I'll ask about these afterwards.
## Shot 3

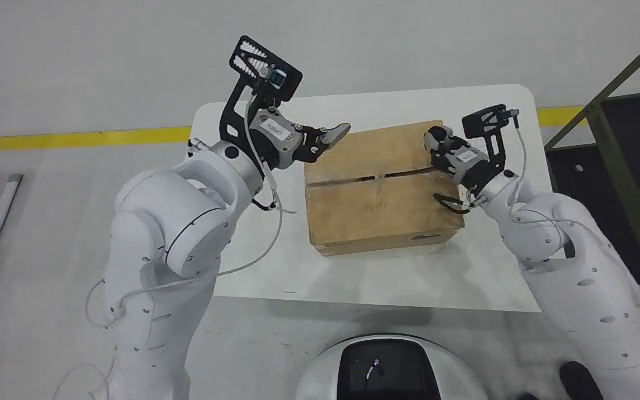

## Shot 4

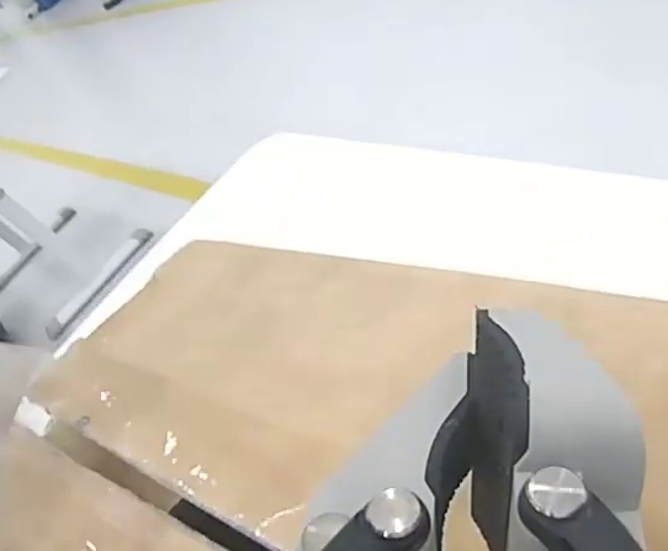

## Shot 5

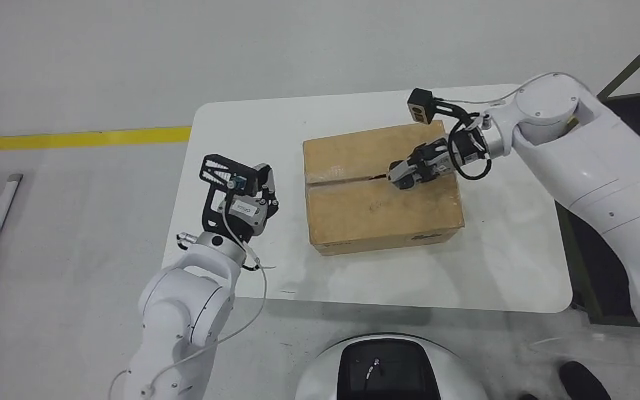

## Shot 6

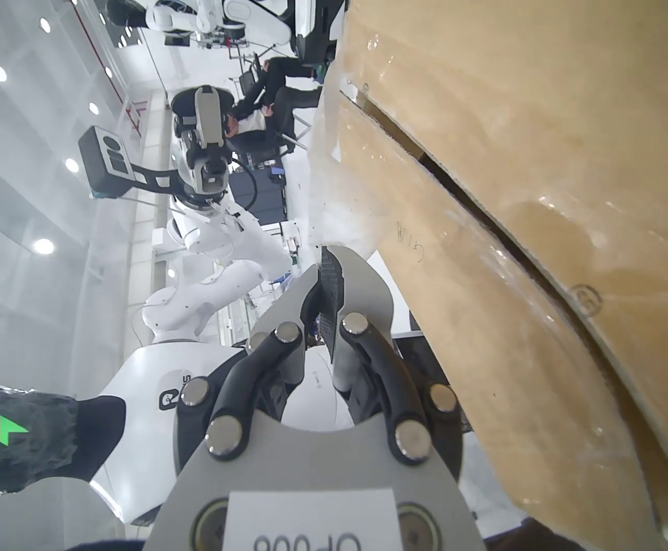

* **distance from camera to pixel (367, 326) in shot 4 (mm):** 228
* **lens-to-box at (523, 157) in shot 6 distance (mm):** 76
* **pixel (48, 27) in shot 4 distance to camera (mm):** 5846
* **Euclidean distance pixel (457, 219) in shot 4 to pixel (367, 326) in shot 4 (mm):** 306
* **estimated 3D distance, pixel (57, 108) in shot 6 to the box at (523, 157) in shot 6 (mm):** 5983
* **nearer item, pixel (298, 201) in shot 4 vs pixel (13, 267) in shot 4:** pixel (298, 201) in shot 4
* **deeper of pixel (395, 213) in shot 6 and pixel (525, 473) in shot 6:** pixel (395, 213) in shot 6
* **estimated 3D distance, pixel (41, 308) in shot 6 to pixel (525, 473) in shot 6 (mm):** 4217
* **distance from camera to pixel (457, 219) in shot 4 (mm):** 513
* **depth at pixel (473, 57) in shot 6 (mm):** 83
